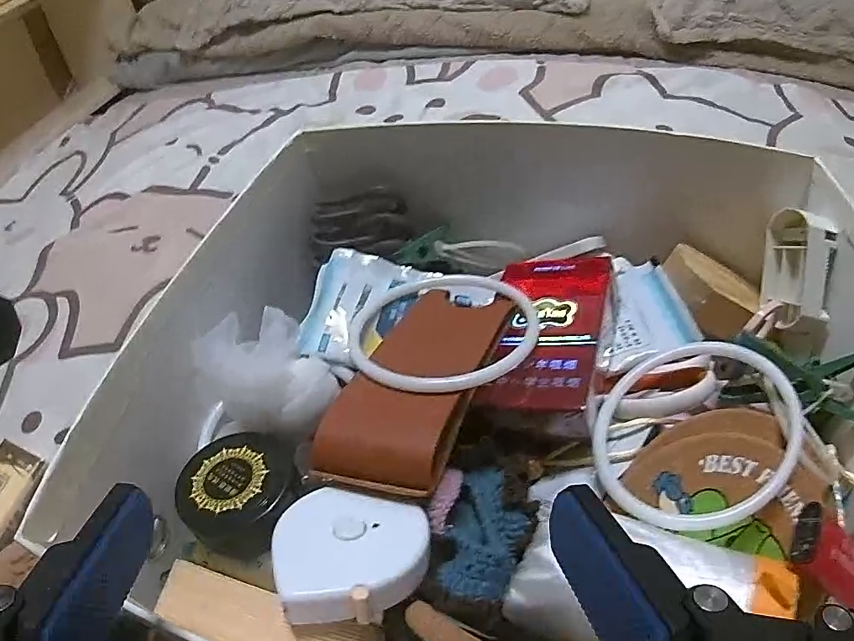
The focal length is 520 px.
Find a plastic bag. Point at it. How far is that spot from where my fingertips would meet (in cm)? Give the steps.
Where the fingertips would meet: at (358, 489), depth ≈ 12.9 cm
Plastic bag: at (276, 391), depth ≈ 20.2 cm
Forward = object depth - fingertip depth = 20.2 - 12.9 = 7.3 cm
Right of the fingertips ≈ -3.2 cm
Down from the fingertips ≈ -1.9 cm
Total distance = √(forward² + right² + down²) = √(7.3² + (-3.2)² + (-1.9)²) = 8.2 cm
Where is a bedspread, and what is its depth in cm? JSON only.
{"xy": [104, 213], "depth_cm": 54.1}
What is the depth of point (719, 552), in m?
0.116
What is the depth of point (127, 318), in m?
0.408
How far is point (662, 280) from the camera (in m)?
0.224
